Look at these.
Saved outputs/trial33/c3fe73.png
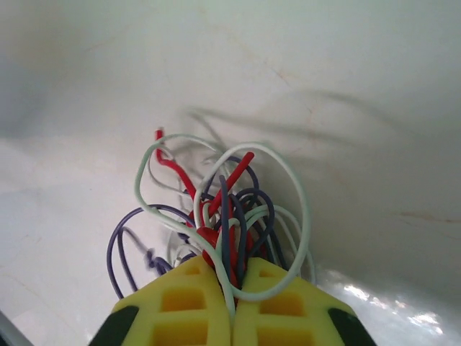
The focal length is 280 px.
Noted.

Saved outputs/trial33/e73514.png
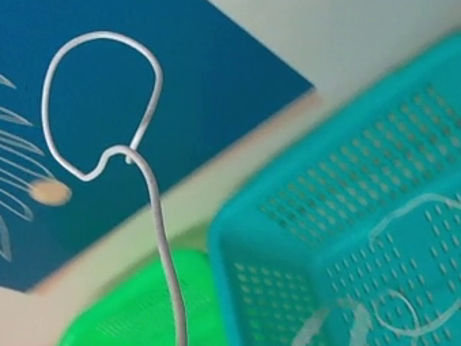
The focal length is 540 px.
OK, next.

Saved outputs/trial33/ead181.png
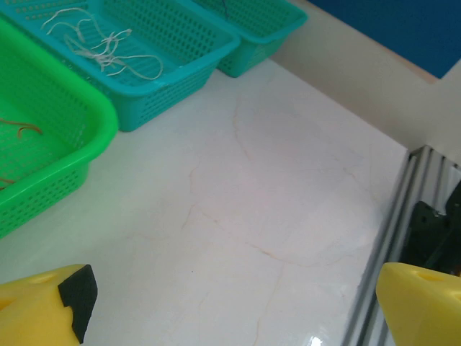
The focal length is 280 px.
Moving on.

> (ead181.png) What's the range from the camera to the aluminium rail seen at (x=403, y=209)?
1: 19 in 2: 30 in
1
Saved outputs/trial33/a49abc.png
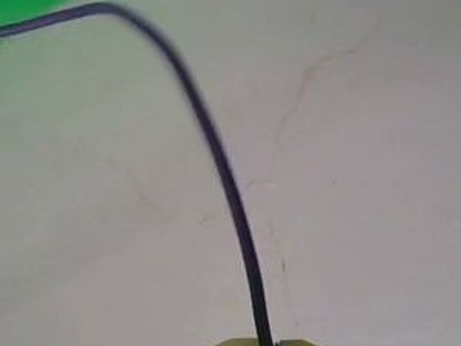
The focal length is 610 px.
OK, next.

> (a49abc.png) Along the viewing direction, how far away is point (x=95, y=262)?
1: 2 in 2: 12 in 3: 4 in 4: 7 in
2
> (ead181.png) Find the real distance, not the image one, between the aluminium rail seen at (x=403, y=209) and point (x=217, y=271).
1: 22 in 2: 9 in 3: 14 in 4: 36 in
3
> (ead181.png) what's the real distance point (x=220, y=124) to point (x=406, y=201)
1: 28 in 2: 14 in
2
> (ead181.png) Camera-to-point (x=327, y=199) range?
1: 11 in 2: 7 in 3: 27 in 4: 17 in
4
